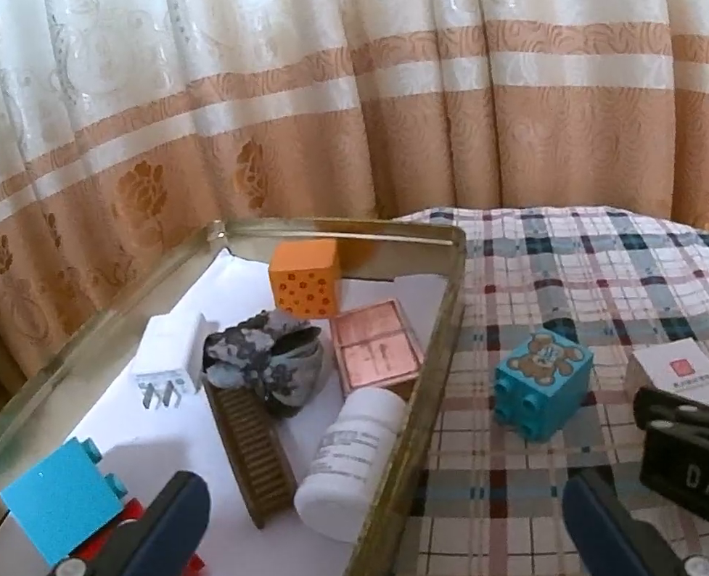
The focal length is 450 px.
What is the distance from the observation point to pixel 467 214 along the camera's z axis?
1.270 feet

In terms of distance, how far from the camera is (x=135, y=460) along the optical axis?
19.3cm

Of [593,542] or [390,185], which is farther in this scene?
[390,185]

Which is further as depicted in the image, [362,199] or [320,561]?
[362,199]

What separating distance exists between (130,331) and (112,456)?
9.0cm

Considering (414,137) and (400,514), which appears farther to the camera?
(414,137)

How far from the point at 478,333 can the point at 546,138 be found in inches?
9.64

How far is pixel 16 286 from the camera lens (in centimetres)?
67.3

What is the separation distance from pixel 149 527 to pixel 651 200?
1.528 ft

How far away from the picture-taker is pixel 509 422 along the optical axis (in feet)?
0.62

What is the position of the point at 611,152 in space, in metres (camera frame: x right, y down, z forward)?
(0.249, -0.144, 0.374)

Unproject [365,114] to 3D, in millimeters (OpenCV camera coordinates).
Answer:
(9, -186, 448)

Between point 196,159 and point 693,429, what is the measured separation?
0.61 metres

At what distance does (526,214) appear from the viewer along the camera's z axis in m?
0.38

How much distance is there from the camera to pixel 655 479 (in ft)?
0.31

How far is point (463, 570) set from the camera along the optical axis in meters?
0.14

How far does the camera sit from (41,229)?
66.2cm
